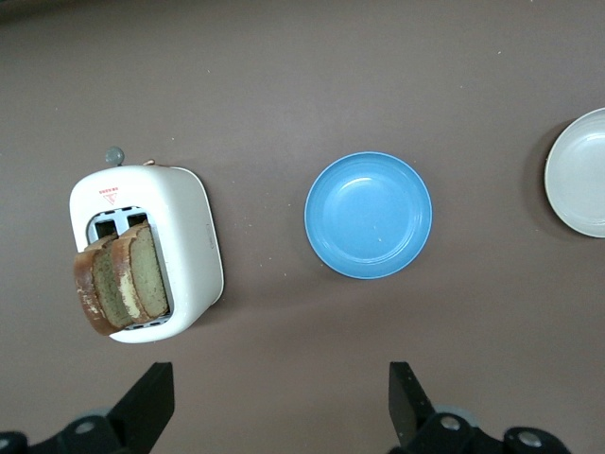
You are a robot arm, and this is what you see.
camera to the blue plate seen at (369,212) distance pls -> 588 millimeters.
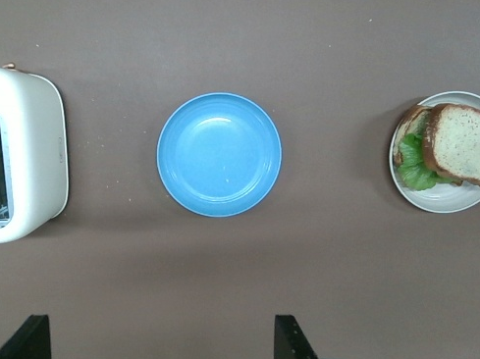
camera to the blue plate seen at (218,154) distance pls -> 624 millimeters.
